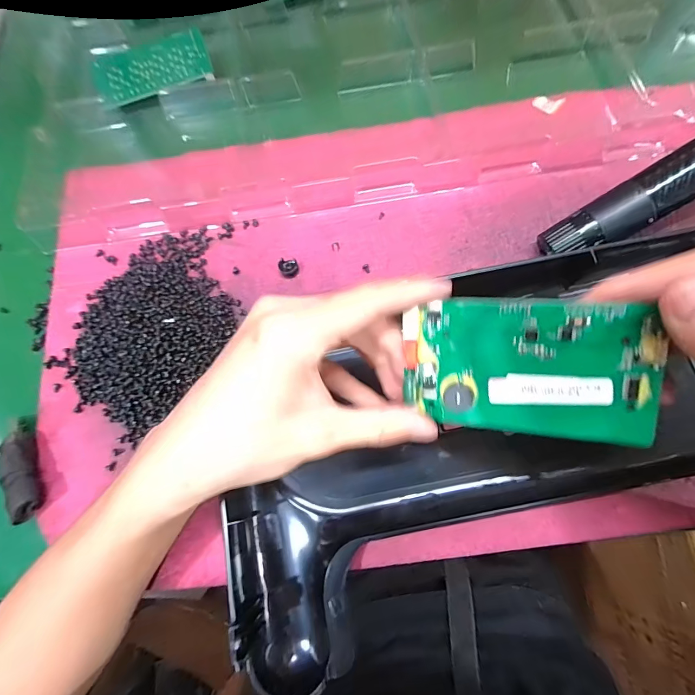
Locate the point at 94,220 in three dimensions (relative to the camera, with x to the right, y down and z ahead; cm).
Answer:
(-20.3, -10.2, 30.5)

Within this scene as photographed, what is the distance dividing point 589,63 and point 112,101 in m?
0.42

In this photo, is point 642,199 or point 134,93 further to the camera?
point 134,93

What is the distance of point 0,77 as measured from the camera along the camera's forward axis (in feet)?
1.20

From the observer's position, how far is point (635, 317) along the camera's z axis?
15.2 centimetres

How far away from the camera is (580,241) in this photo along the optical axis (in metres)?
0.25

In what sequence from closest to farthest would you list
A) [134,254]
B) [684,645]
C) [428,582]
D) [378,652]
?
[134,254] < [378,652] < [428,582] < [684,645]

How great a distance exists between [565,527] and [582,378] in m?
0.12

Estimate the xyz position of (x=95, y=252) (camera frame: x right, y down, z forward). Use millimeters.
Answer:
(-198, -75, 297)

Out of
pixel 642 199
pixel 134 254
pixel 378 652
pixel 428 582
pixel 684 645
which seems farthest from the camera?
pixel 684 645

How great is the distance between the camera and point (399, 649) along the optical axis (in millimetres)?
339

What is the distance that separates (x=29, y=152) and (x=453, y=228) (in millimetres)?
360

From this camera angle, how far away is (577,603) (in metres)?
0.66

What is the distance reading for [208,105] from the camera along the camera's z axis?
32.9 centimetres

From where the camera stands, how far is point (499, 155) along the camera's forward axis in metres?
0.31

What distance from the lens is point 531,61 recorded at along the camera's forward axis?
35.3 centimetres

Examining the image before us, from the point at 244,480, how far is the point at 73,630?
0.14 m

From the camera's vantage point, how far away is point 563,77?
1.121ft

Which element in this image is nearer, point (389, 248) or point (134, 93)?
point (389, 248)

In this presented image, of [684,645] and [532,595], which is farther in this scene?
[684,645]

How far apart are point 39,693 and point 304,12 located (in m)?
0.54

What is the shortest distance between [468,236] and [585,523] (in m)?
0.21

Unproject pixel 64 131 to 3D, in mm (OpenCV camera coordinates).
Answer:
(-242, -185, 326)
